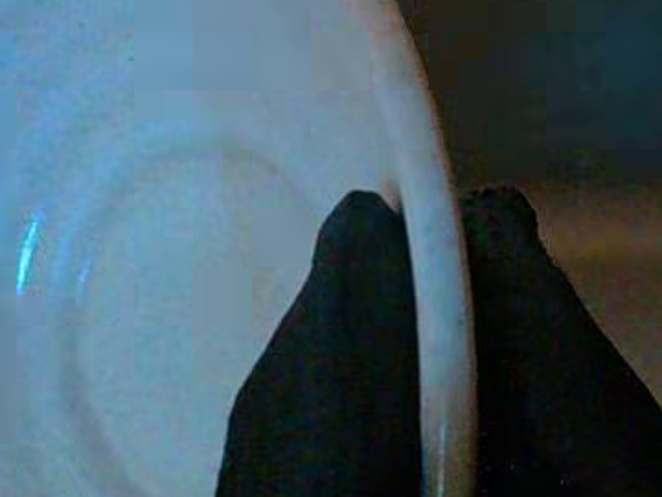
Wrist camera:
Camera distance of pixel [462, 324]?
Somewhere near 6.8 centimetres.
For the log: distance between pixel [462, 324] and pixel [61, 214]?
approx 11.4 centimetres
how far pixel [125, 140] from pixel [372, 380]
I'd say 9.9 centimetres.
